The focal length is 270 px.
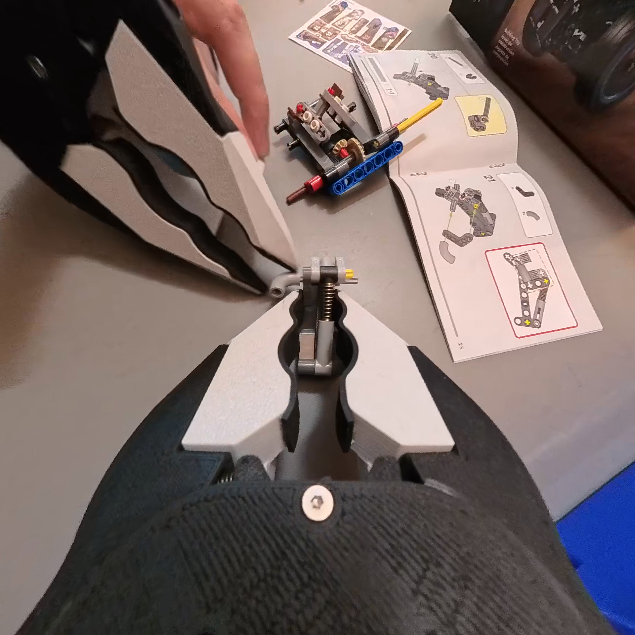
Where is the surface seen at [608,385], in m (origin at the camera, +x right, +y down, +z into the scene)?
(0.173, 0.040, 0.158)

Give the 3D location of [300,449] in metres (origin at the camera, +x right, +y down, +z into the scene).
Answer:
(-0.009, 0.067, 0.136)

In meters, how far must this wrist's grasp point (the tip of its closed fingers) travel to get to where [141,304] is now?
0.101

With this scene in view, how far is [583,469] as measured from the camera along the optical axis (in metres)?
0.143

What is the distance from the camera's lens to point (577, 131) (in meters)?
0.204

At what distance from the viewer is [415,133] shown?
191 millimetres

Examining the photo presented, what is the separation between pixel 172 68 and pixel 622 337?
0.272 meters

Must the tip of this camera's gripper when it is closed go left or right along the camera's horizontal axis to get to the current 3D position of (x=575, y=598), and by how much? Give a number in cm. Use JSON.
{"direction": "right", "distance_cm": 4.1}

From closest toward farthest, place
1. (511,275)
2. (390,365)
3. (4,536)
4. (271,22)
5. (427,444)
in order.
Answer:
(427,444) < (390,365) < (4,536) < (511,275) < (271,22)

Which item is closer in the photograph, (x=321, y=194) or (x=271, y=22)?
(x=321, y=194)

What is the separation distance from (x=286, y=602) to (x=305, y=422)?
0.335ft

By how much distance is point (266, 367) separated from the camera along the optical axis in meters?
0.084

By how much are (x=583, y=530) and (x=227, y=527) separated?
0.165 meters

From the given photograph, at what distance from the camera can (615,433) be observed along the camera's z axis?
150mm

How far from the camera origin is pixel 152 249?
162 millimetres

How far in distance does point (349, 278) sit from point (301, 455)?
9.2cm

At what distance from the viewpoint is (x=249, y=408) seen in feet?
0.235

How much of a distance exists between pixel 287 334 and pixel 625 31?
28.2 cm

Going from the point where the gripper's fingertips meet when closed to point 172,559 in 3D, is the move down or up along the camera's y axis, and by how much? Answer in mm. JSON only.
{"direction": "down", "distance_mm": 53}

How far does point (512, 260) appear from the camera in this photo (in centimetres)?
17.6

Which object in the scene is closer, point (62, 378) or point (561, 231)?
point (62, 378)

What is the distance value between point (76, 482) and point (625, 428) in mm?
289

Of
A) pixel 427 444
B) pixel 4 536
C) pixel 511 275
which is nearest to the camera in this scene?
pixel 427 444

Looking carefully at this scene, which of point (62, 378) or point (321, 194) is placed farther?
point (321, 194)

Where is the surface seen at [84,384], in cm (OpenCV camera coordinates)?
(-12.0, 3.4, 13.7)

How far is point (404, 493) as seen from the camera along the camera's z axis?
51 millimetres

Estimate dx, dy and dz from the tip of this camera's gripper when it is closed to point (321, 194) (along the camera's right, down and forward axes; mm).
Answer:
(3, -71, 31)
